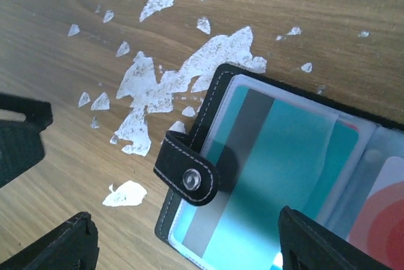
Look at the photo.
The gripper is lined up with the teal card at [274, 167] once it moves 3.7 cm to the right and 0.8 cm up.
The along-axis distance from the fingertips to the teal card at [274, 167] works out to 2.5 cm.
